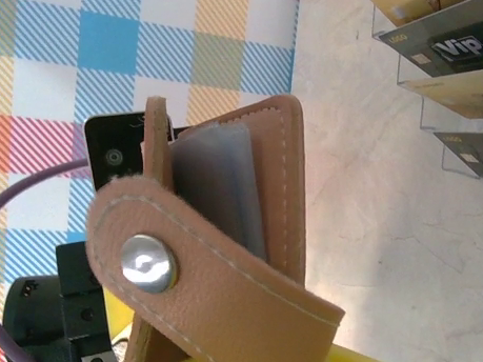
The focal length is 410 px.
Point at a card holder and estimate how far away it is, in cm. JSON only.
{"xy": [240, 312], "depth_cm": 6.1}
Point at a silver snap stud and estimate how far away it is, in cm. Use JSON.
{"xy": [148, 261], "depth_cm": 6.1}
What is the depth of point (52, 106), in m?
0.633
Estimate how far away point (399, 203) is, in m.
0.375
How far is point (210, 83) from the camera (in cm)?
69.9
